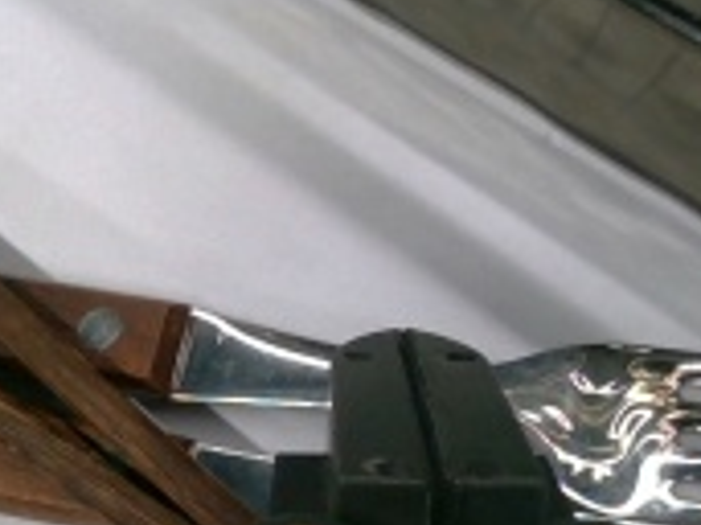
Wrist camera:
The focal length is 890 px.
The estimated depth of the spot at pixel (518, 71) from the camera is 12.7 cm.
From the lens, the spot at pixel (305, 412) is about 11.9 cm away.
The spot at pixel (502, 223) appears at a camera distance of 12.8 cm.
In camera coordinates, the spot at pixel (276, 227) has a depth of 12.9 cm.
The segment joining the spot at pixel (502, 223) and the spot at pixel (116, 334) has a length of 5.6 cm.
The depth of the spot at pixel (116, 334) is 11.4 cm.
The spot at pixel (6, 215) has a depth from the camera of 13.2 cm.
